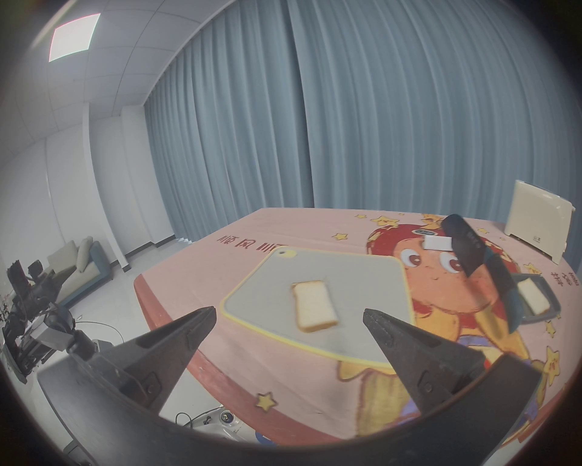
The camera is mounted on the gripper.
The nearer to the camera, of the spot at pixel <169, 295> and the bread at <313, 305>, is the bread at <313, 305>.
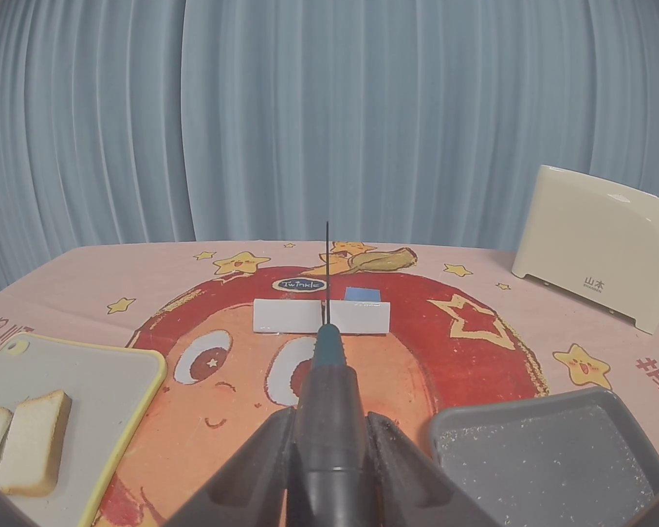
The nearer to the camera, of the spot at pixel <251, 365> and the spot at pixel <175, 439>, is the spot at pixel <175, 439>.
